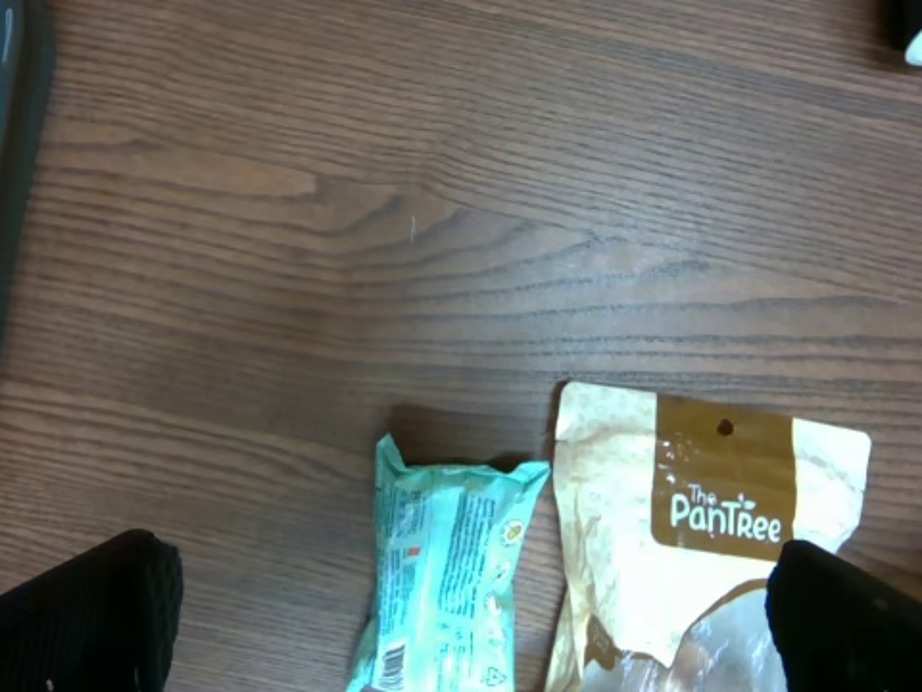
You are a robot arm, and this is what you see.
The teal packet appears at a camera distance of eleven inches.
Measured at the fingertips, my distance to the PanTree pouch @ 694,481 is eight inches.
